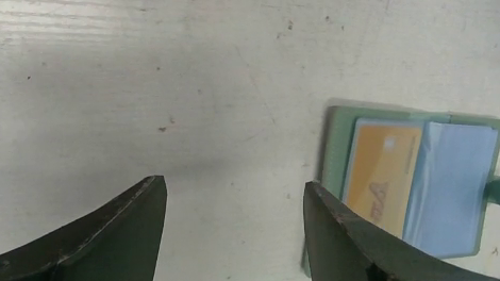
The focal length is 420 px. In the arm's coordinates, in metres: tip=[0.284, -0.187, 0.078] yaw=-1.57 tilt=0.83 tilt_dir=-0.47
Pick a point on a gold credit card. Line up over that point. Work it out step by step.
Gold credit card: at (382, 160)
Going straight down, the gripper lands at: (179, 155)
Gap right in the image ≈ 0.120 m
Gap up in the image ≈ -0.010 m
Image right, in the arm's axes = (cos(yaw), sin(yaw)) = (cos(-1.57), sin(-1.57)) = (0.001, -1.000)
Image up, in the arm's axes = (-sin(yaw), cos(yaw)) = (1.000, 0.001)
Move = gap right * image right + gap up * image up = 0.120 * (0.001, -1.000) + (-0.010) * (1.000, 0.001) = (-0.010, -0.120) m
Target = tip + move = (0.284, -0.187) + (-0.010, -0.120) = (0.274, -0.307) m
Distance to move = sqrt((-0.010)^2 + (-0.120)^2) = 0.120 m
Lined up before the move (within 0.02 m)? 0.120 >= 0.02, so no
